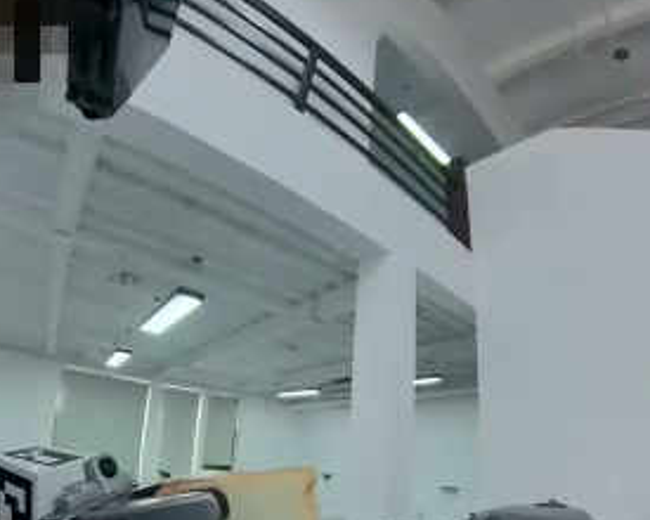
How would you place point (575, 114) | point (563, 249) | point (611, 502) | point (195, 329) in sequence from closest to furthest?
point (611, 502) < point (563, 249) < point (195, 329) < point (575, 114)

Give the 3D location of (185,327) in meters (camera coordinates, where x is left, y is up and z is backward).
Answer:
(1.543, -0.685, -3.843)

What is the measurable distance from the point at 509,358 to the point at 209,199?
2.04 meters

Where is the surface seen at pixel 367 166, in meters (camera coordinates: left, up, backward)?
(-0.219, 0.504, -1.957)

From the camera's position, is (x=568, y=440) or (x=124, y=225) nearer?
(x=568, y=440)

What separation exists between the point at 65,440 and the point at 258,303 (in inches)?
172.84

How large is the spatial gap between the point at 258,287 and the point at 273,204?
1.43 meters

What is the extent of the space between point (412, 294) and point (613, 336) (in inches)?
47.99

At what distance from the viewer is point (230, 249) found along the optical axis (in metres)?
2.43

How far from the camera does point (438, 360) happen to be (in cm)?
408.2

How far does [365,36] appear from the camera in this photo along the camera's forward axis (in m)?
3.05

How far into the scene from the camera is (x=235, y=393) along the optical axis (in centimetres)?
586.8

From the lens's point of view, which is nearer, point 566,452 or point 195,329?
point 566,452

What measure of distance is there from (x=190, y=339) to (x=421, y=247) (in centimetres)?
326.7

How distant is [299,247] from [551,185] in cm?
181.2

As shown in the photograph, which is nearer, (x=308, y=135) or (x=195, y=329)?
(x=308, y=135)

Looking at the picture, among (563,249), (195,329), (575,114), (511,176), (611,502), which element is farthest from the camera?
(575,114)

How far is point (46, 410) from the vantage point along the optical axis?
181.27 inches

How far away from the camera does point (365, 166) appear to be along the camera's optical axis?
194.9 centimetres

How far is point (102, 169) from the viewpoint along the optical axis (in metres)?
1.73

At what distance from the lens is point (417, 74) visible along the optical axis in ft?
12.52

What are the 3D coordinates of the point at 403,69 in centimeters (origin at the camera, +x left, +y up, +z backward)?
(-77.5, 208.2, -379.7)

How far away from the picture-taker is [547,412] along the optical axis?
173.5cm
